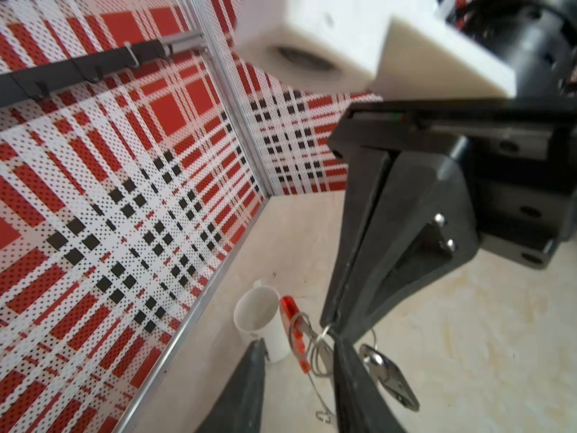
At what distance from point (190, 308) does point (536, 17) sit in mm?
648

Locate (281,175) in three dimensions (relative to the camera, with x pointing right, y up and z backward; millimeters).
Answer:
(-21, 131, -841)

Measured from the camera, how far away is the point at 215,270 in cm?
63.4

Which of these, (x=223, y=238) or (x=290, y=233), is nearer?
(x=290, y=233)

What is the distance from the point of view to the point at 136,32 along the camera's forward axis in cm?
48.8

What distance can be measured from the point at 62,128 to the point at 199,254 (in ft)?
1.17

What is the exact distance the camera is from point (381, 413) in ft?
0.20

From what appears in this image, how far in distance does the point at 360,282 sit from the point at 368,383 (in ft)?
0.12

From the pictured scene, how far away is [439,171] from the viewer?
81 mm

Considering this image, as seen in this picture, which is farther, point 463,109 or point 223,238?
point 223,238

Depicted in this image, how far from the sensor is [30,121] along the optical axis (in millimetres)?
358

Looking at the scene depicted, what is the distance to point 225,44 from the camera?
636 millimetres

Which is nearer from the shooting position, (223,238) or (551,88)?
(551,88)

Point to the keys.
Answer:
[389, 374]

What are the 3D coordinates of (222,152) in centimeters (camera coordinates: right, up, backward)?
(-18.8, 17.2, -71.0)

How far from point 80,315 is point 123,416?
0.20 meters

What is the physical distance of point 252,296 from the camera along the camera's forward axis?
16.83 inches

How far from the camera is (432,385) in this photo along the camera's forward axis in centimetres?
31.6
